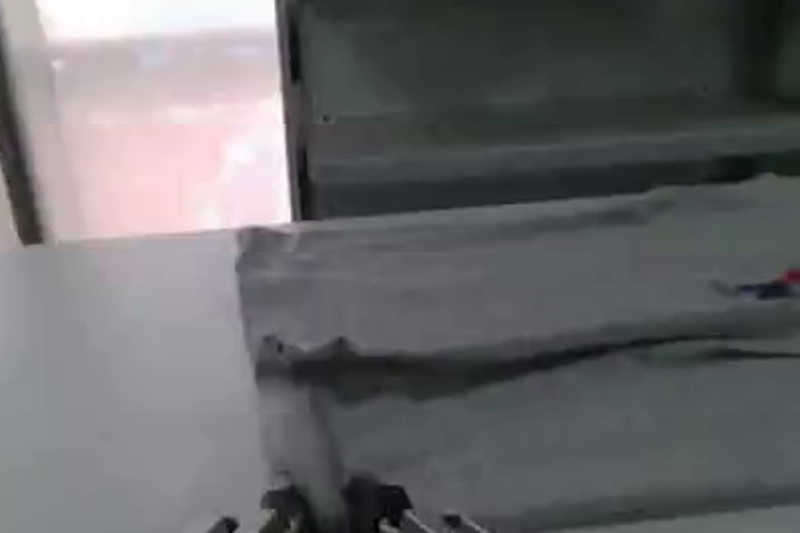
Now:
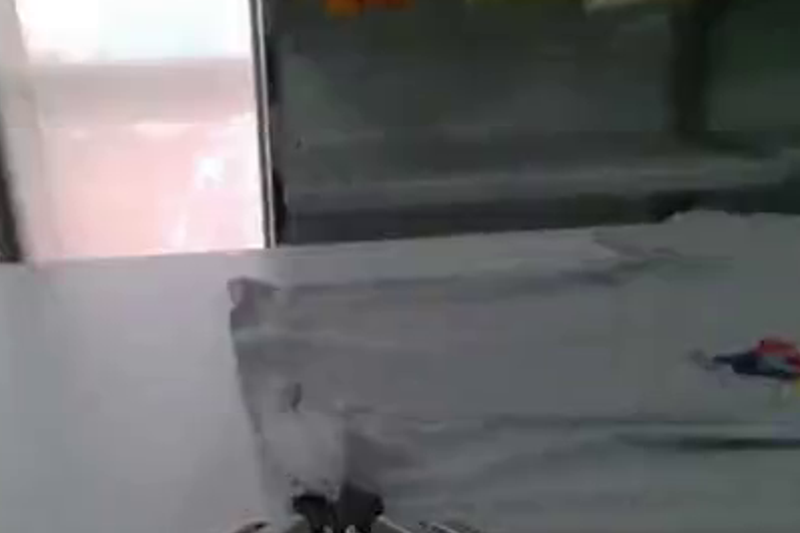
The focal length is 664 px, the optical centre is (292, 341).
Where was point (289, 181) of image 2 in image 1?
[315, 154]
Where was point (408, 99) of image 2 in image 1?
[443, 66]
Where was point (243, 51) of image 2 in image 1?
[269, 31]
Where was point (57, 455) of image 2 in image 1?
[15, 472]
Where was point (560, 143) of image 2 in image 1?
[611, 108]
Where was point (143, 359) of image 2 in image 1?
[134, 350]
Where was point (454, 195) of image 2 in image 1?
[495, 165]
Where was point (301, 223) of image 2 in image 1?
[328, 196]
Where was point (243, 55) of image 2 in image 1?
[269, 35]
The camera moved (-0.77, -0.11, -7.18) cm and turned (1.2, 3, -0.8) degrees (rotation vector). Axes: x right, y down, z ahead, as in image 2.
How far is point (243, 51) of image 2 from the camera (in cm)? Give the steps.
Same point in image 1: (269, 31)
Lens distortion: small
With the camera's turn undone = (269, 31) rotated by (-1.2, -3, 0.8) degrees = (239, 46)
Disparity in y = 46 - 51 = -5 px, too small to triangulate
Estimated depth ≈ 154.2 cm
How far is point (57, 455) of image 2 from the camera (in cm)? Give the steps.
Same point in image 1: (15, 472)
Lens distortion: small
With the camera's turn undone = (15, 472) rotated by (-1.2, -3, 0.8) degrees = (-30, 486)
Disparity in x = -30 - 57 = -87 px
Pixels from centre = -30 - 292 = -322 px
Depth = (focal length × move right - pixels from centre × move ahead) / disparity = (664 × (-0.77) - (-322) × (-7.18)) / (-87) = (-511.28 - 2311.96) / (-87) = -2823.24 / (-87) = 32.5 cm
